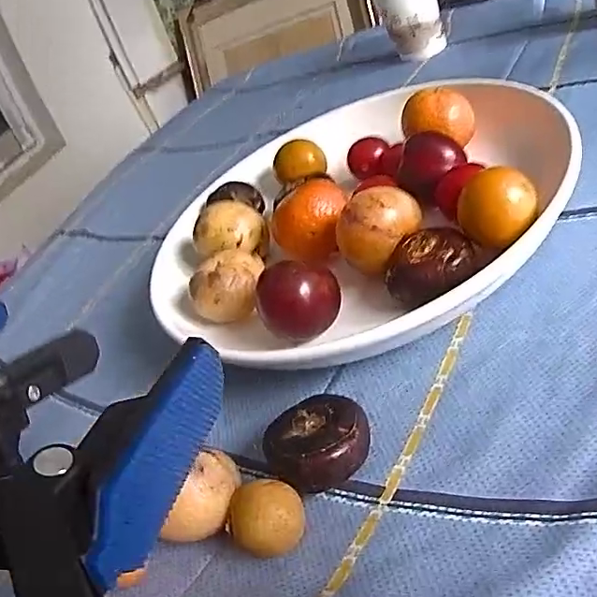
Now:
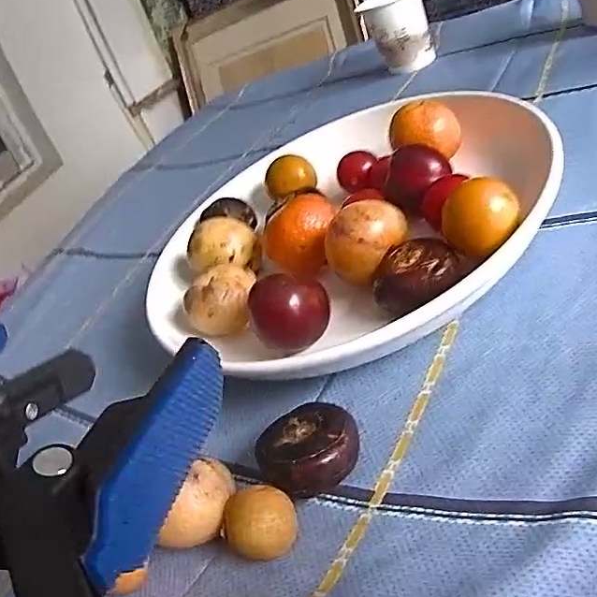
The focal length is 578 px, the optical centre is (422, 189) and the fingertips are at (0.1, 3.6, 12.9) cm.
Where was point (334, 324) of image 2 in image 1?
[345, 313]
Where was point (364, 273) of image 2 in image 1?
[376, 262]
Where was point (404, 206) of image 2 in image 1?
[418, 194]
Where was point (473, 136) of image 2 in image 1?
[487, 124]
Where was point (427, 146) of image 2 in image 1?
[441, 133]
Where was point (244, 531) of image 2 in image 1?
[250, 525]
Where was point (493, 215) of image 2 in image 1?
[511, 205]
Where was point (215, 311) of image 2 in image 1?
[222, 297]
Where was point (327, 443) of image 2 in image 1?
[338, 436]
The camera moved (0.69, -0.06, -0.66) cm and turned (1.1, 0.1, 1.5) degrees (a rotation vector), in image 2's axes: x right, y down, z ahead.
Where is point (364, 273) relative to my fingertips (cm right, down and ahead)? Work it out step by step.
Same point in image 1: (376, 262)
Lens distortion: small
Corrected for the turn = (376, 262) rotated by (-1.1, -0.1, -1.5) degrees = (377, 275)
Disparity in x = 377 - 364 = 13 px
Pixels from centre = 377 - 422 = -45 px
Depth = (focal length * move right - pixels from centre * move ahead) / disparity = (578 * 0.69 - (-45) * (-0.66)) / 13 = (398.82 - 29.7) / 13 = 369.12 / 13 = 28.4 cm
Right of the camera = (x - centre x) * depth / focal length = (364 - 422) * 28.4 / 578 = -2.8 cm
Down from the camera = (y - centre y) * depth / focal length = (273 - 189) * 28.4 / 578 = 4.1 cm
Offset = (right, down, depth) - fingertips = (-2.8, 4.1, 28.4) - (0.1, 3.6, 12.9) = (-2.9, 0.5, 15.5) cm
Between the fingers? no
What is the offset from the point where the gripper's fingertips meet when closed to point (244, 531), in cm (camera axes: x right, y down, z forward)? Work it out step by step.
Same point in image 1: (250, 525)
Lens distortion: too large to triangulate
Depth by eye ~ 17.2 cm
Right of the camera ~ -6.3 cm
Down from the camera ~ 12.2 cm
Offset = (right, down, depth) - fingertips = (-6.3, 12.2, 17.2) - (0.1, 3.6, 12.9) = (-6.4, 8.6, 4.3) cm
Between the fingers? no
